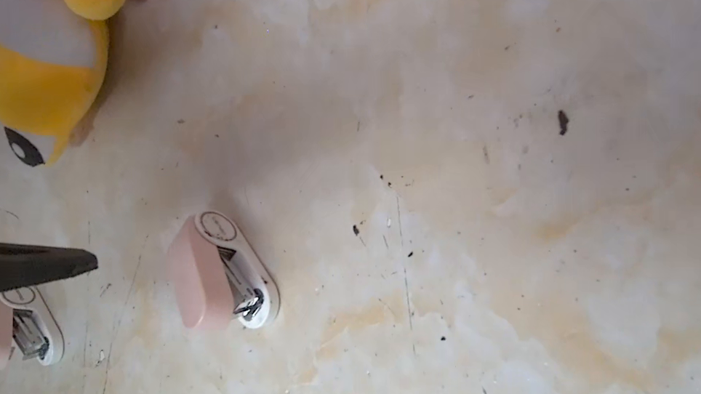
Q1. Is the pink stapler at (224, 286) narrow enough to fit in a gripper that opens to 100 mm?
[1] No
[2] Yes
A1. 2

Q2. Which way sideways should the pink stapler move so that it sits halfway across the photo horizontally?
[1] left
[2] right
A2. 2

